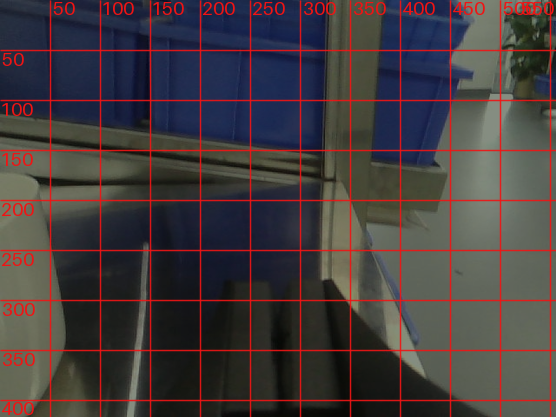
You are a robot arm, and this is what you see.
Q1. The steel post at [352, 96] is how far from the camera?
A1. around 530 mm

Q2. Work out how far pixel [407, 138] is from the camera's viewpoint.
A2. around 622 mm

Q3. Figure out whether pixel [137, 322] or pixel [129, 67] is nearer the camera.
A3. pixel [137, 322]

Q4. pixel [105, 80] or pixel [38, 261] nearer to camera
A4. pixel [38, 261]

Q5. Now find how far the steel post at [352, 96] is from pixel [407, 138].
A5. around 138 mm

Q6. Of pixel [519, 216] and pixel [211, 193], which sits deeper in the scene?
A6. pixel [519, 216]

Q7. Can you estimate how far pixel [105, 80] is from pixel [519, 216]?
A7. around 2542 mm

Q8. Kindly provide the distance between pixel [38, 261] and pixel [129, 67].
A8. around 478 mm

